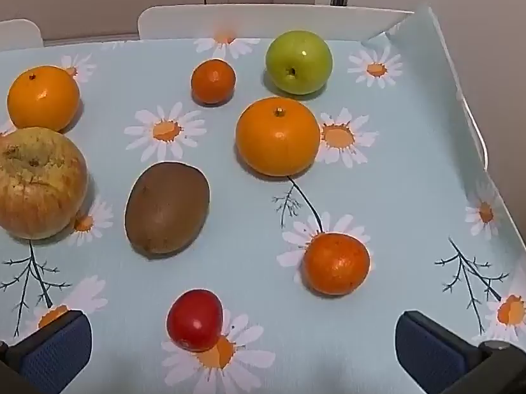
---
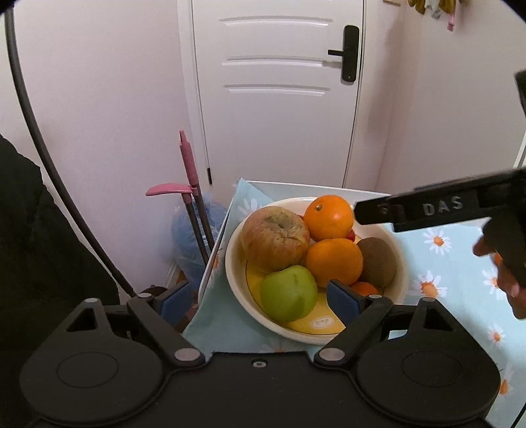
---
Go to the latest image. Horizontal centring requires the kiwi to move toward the left.
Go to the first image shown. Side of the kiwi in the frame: left.
